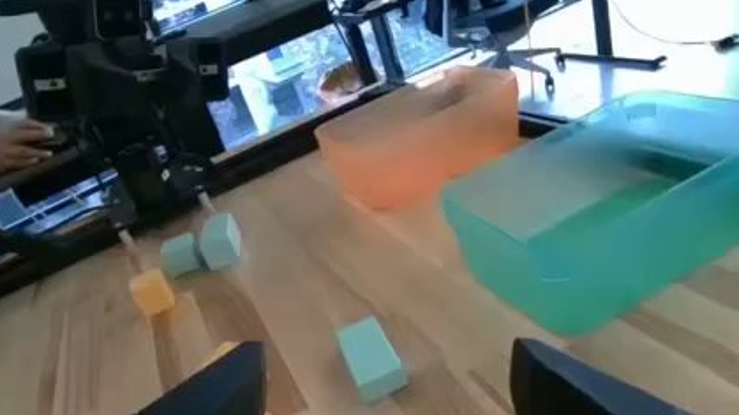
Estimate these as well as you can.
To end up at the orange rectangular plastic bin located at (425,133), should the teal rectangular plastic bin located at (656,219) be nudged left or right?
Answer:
left
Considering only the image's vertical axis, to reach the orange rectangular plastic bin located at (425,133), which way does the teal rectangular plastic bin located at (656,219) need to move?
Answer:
up
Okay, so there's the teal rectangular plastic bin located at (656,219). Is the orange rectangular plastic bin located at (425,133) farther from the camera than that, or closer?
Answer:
farther
